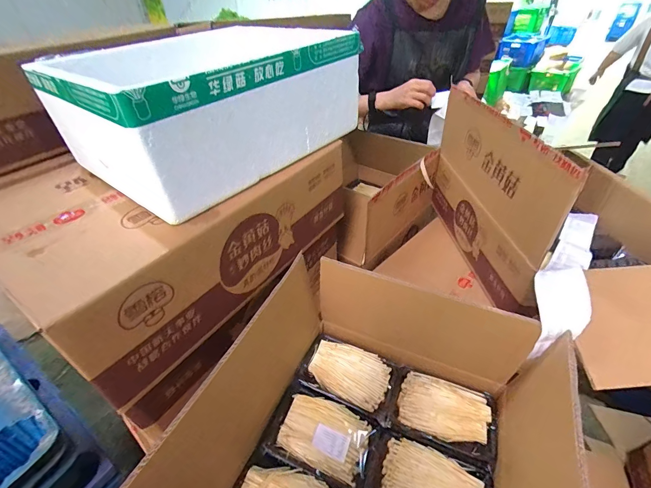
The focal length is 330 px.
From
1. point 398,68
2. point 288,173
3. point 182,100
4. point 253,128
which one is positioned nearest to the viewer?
point 182,100

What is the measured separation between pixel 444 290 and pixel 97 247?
0.72m

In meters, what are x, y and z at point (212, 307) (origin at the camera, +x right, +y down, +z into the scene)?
(-0.161, 0.090, 0.466)

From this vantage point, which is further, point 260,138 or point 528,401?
point 528,401

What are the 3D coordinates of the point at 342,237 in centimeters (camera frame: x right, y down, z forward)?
(4.2, -1.7, 82.0)

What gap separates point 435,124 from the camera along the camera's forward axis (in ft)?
3.40

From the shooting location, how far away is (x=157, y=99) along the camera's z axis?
1.095 ft

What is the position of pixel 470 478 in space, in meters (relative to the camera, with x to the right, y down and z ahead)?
(0.234, 0.378, 0.528)

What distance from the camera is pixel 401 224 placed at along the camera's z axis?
947 millimetres

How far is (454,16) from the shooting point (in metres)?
0.98

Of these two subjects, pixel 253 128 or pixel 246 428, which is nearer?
pixel 253 128

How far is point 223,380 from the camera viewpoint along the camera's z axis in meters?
0.45

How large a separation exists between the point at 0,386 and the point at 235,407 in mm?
1040

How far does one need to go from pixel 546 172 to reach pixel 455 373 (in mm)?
396

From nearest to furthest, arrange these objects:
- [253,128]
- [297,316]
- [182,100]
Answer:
[182,100] → [253,128] → [297,316]

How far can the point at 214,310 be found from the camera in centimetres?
47.3

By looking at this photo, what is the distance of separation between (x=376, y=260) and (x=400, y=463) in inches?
18.73

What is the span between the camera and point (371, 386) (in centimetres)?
64.2

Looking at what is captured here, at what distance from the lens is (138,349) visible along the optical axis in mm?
385

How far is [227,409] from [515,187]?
2.056 ft

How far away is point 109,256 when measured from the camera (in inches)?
15.24

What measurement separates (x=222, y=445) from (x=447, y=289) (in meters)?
0.60

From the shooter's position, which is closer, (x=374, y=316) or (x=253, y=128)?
(x=253, y=128)
